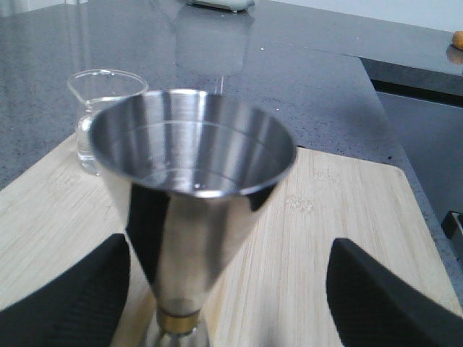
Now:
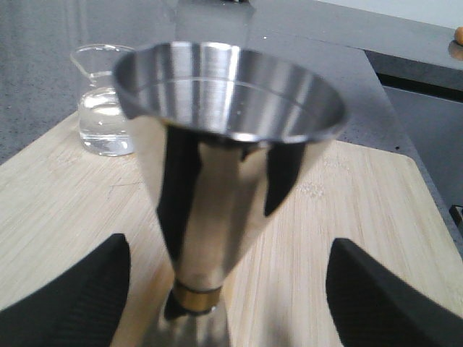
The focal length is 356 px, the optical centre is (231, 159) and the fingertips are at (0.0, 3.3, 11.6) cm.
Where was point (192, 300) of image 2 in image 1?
[174, 323]
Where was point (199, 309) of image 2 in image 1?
[180, 330]
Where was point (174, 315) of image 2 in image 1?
[159, 336]
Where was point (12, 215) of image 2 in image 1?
[13, 239]
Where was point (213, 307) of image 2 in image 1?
[194, 328]
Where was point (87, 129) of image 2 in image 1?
[84, 150]
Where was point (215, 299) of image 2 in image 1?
[195, 321]
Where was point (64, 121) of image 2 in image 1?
[64, 142]
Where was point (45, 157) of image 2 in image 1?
[46, 180]
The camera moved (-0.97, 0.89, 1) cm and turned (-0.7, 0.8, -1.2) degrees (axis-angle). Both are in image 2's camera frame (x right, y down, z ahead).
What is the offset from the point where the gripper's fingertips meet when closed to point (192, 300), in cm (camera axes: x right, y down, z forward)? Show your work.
Match in image 1: (174, 323)
Lens distortion: small
Corrected for the turn = (174, 323) rotated by (0.7, -0.8, 1.2) degrees = (166, 317)
Shift in x = 166 - 192 = -26 px
Pixels from centre = 166 - 231 = -65 px
Depth = (focal length × move right - pixels from centre × move ahead) / shift = (356 × (-0.97) - (-65) × 1) / (-26) = (-345.32 - (-65)) / (-26) = -280.32 / (-26) = 10.8 cm
Right of the camera = (x - centre x) × depth / focal length = (192 - 231) × 10.8 / 356 = -1.2 cm
Down from the camera = (y - centre y) × depth / focal length = (300 - 159) × 10.8 / 356 = 4.3 cm
Offset = (right, down, depth) - fingertips = (-1.2, 4.3, 10.8) - (0.0, 3.3, 11.6) = (-1.2, 1.0, -0.8) cm
Between the fingers? yes
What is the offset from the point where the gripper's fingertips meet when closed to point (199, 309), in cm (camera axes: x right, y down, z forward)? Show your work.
Match in image 1: (180, 330)
Lens distortion: small
Corrected for the turn = (180, 330) rotated by (0.7, -0.8, 1.2) degrees = (172, 324)
Shift in x = 172 - 199 = -27 px
Pixels from centre = 172 - 231 = -59 px
Depth = (focal length × move right - pixels from centre × move ahead) / shift = (356 × (-0.97) - (-59) × 1) / (-27) = (-345.32 - (-59)) / (-27) = -286.32 / (-27) = 10.6 cm
Right of the camera = (x - centre x) × depth / focal length = (199 - 231) × 10.6 / 356 = -1.0 cm
Down from the camera = (y - centre y) × depth / focal length = (309 - 159) × 10.6 / 356 = 4.5 cm
Offset = (right, down, depth) - fingertips = (-1.0, 4.5, 10.6) - (0.0, 3.3, 11.6) = (-1.0, 1.2, -1.0) cm
Between the fingers? yes
